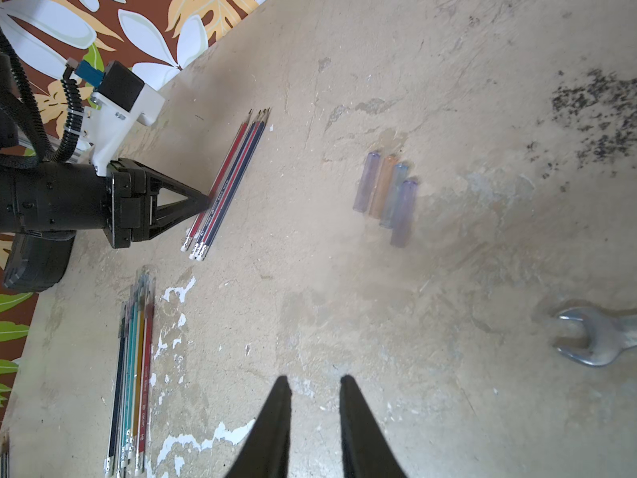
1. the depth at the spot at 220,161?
About 35 centimetres.
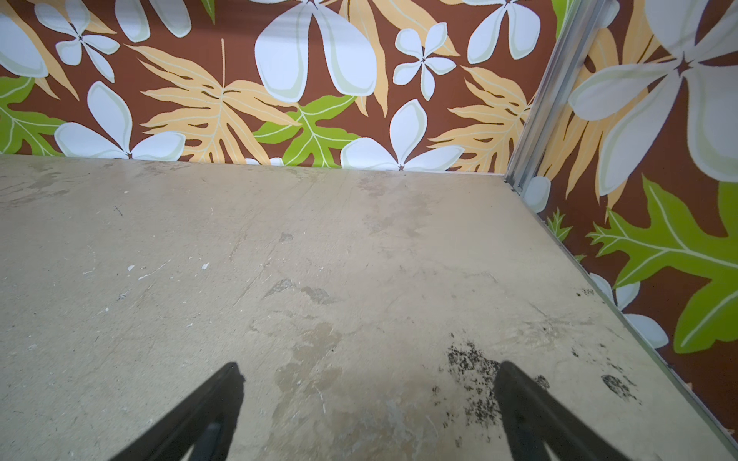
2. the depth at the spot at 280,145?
About 47 centimetres.
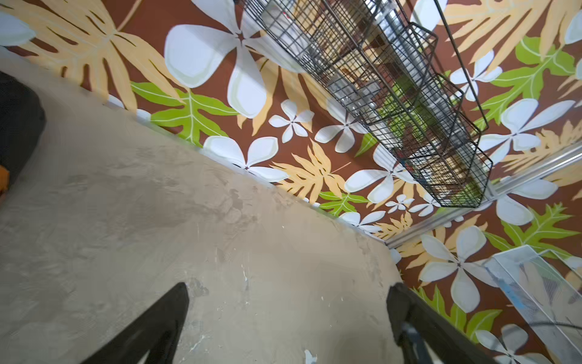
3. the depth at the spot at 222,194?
About 41 centimetres.
